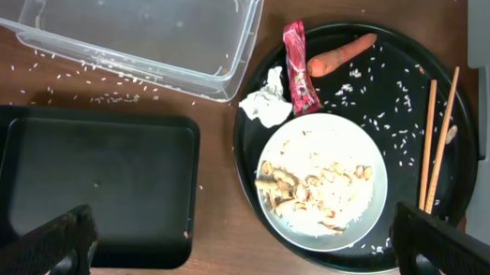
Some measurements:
Relative to the gripper, the shallow black tray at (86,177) is on the left.
Along the tool axis, the shallow black tray sits beyond the tool tip by 254 mm.
